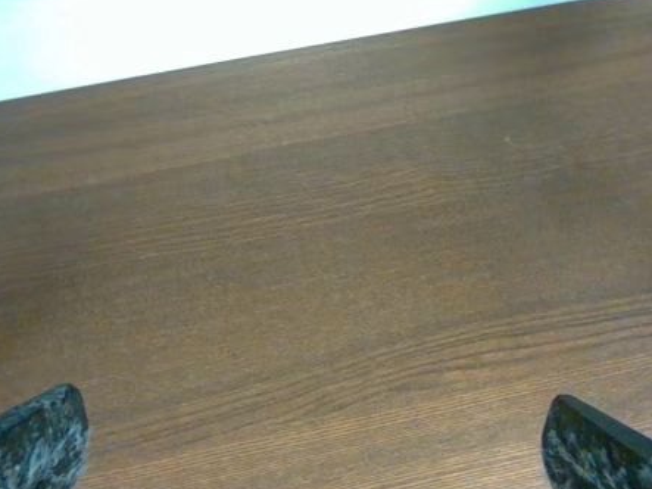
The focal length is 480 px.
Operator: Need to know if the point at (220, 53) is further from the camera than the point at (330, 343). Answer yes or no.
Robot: Yes.
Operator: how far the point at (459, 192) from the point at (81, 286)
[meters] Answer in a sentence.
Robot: The distance is about 0.372 m.
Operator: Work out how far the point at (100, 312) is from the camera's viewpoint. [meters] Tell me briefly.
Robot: Looks like 0.426 m.
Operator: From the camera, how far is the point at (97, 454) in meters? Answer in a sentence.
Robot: The point at (97, 454) sits about 0.370 m away.
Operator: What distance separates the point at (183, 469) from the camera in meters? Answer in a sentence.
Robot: The depth is 0.363 m.
